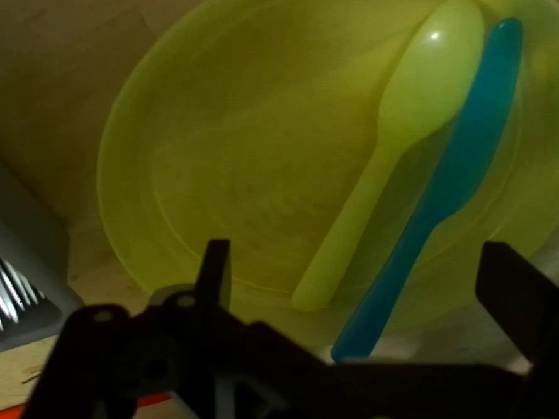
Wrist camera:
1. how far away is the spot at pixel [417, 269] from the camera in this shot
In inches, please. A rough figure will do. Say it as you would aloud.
Nine inches
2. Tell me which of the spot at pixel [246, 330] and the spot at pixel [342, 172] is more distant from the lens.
The spot at pixel [342, 172]
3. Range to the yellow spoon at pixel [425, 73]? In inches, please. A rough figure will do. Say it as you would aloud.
Six inches
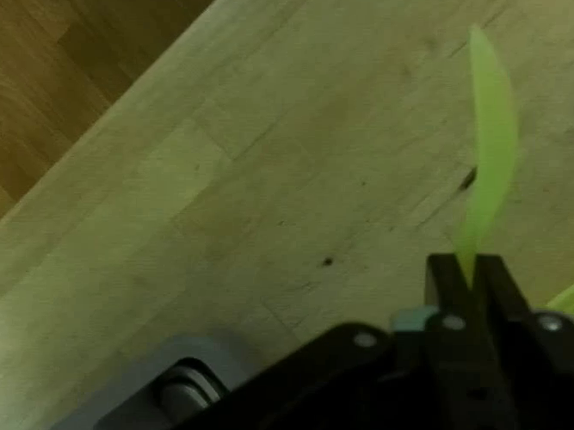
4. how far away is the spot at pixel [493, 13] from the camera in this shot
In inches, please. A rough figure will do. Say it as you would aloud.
Eight inches
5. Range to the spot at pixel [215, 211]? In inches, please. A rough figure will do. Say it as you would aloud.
Ten inches
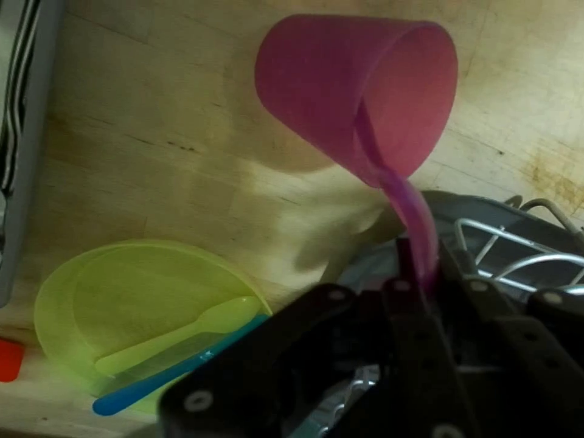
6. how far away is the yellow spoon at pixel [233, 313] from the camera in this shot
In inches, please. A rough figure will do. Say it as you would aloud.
Fourteen inches
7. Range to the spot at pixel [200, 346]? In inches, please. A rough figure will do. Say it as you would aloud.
Fifteen inches
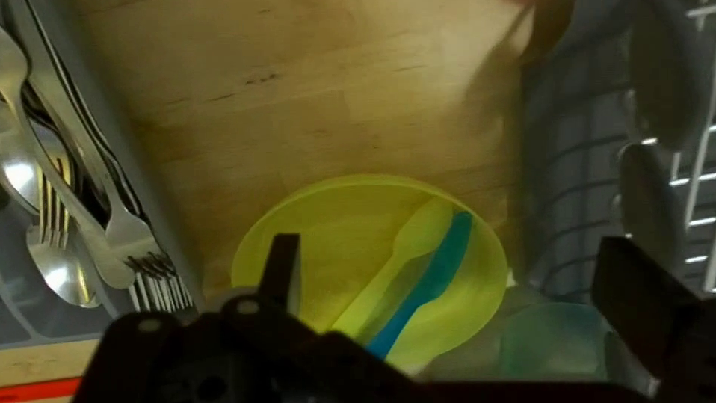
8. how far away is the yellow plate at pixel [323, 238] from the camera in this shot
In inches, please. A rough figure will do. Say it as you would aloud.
Fifteen inches
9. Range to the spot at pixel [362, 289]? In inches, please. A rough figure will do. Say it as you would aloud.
Sixteen inches
